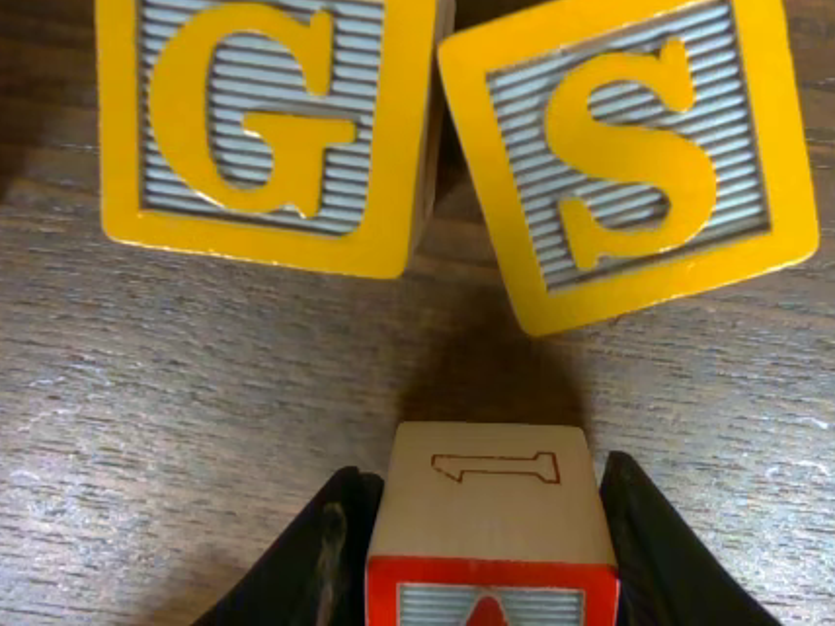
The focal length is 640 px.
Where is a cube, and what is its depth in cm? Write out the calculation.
Location: (490, 556)
Endpoints: (375, 524), (605, 524)
Apparent span = 605 − 375 = 230 px
Actual span ≈ 2.9 cm
Depth = focal length × actual span ÷ apparent span = 640 × 2.9 ÷ 230 = 8.1 cm
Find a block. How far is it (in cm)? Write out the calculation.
Location: (625, 102)
Endpoints: (476, 191), (794, 92)
Apparent span = √((794 − 476)² + (191 − 92)²) = 333 px
Actual span ≈ 3.0 cm
Depth = focal length × actual span ÷ apparent span = 640 × 3.0 ÷ 333 = 5.8 cm
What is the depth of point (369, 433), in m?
0.10
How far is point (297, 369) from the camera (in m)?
0.10
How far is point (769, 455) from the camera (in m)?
0.10
